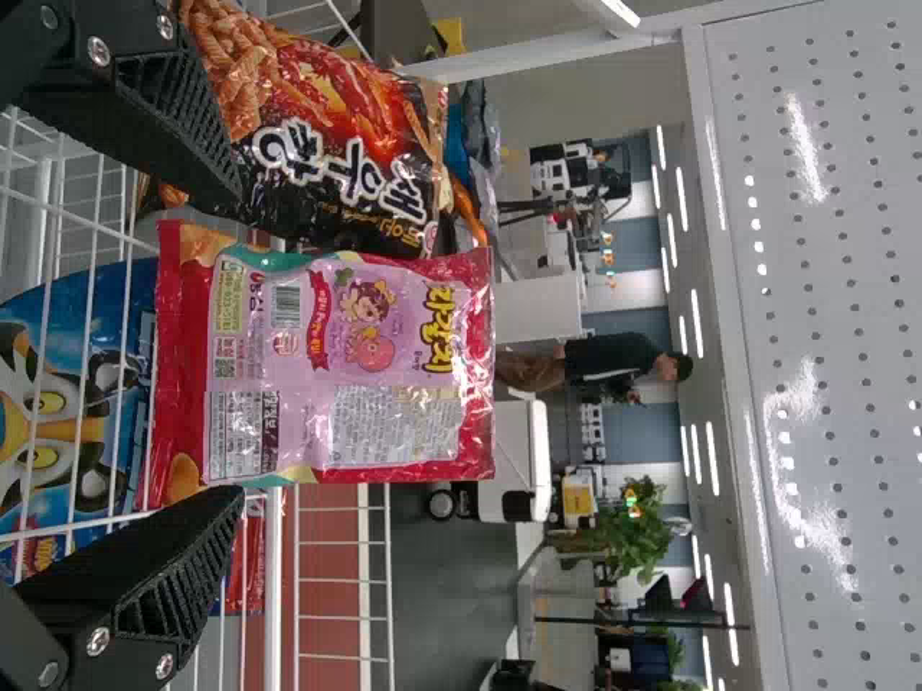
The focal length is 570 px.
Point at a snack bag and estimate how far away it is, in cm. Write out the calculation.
Location: (334, 367)
Edge pixels: (159, 354), (491, 354)
Size in the image = 491 - 159 = 332 px
Physical size: about 22.7 cm
Depth = focal length * physical size / size in the image = 570 * 22.7 / 332 = 39.0 cm
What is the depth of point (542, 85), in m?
2.17
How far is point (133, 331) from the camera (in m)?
0.42
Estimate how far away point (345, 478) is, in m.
0.39
